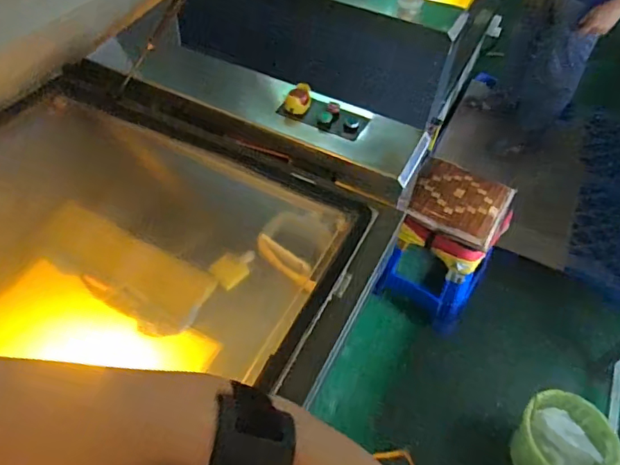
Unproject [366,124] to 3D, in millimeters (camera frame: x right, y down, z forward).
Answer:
(117, -225, 1002)

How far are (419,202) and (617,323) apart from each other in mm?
893

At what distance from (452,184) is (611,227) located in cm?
88.4

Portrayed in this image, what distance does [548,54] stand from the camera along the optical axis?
80.89 inches

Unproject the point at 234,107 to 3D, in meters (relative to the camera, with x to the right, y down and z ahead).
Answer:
(-0.293, -0.481, 1.840)

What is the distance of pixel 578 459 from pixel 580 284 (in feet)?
2.517

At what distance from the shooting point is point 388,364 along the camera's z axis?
186.0 cm

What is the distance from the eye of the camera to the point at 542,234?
2.495 m

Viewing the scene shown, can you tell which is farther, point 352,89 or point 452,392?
point 452,392

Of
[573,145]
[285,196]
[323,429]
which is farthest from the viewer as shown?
[573,145]

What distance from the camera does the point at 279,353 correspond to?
28.86 inches

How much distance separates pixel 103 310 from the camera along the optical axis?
1.017m

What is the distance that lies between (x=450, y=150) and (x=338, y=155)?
5.930 ft

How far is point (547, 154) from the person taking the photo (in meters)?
2.461

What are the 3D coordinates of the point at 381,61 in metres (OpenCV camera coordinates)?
(0.235, -0.564, 1.579)

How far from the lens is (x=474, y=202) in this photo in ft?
5.296

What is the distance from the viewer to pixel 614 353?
181.2 cm

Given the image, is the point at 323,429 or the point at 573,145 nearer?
the point at 323,429

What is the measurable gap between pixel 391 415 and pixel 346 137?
4.081ft

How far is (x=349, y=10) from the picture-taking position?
154.4cm

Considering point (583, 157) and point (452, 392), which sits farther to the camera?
point (583, 157)

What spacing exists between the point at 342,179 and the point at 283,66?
0.884 meters

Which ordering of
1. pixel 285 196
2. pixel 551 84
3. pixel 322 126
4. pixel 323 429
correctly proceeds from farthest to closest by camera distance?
pixel 551 84, pixel 285 196, pixel 322 126, pixel 323 429
